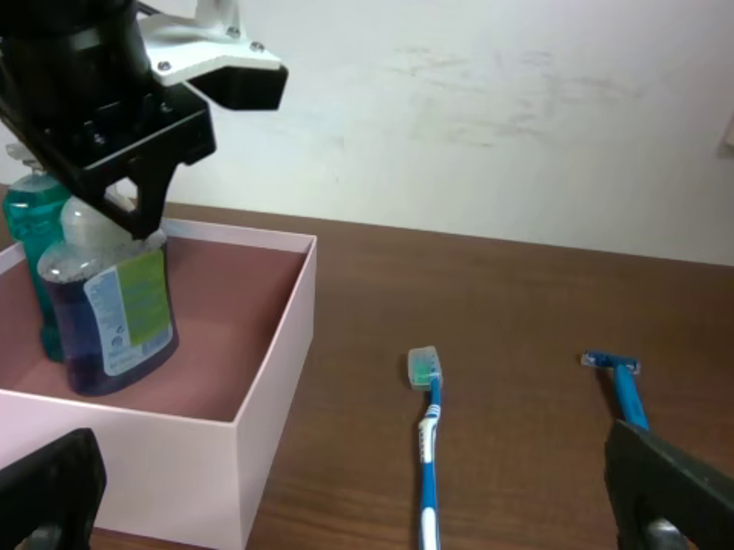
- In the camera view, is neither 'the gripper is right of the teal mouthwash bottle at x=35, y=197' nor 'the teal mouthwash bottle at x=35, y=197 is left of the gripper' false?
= yes
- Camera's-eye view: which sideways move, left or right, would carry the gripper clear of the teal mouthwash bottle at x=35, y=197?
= right
